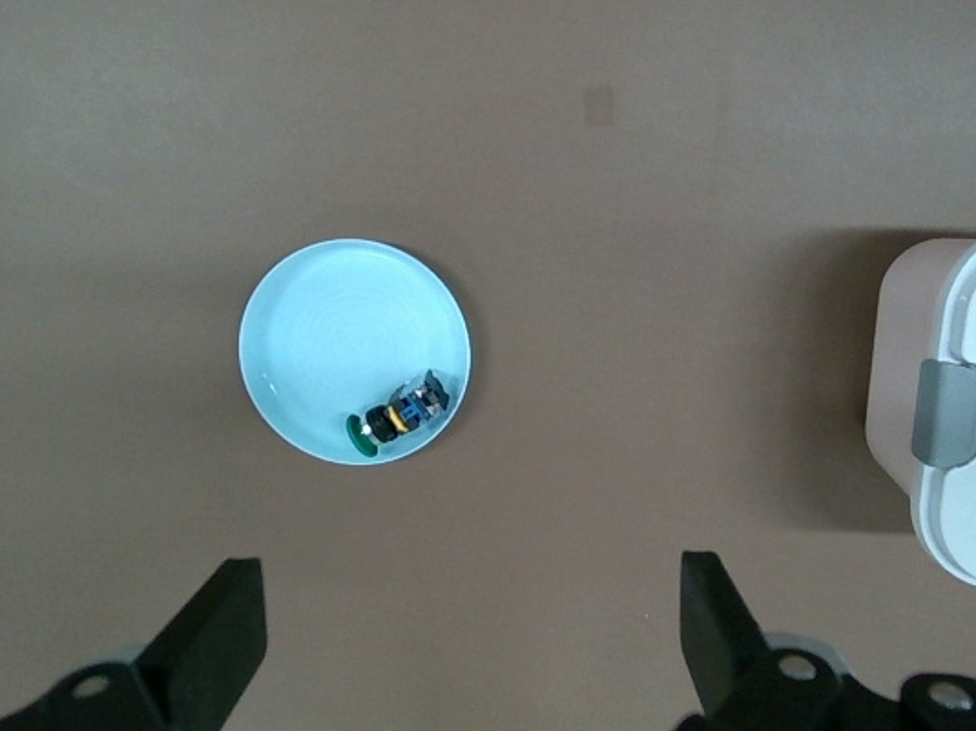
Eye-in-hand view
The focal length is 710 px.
**Where's the light blue plate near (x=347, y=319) relative to the claw, left or right?**
left

**In the image seen by the wrist camera, must the arm shift upward or downward to aim at the light blue plate?**
up

**How far must you still advance to be level with the light blue plate? Roughly is fine.**
412 mm

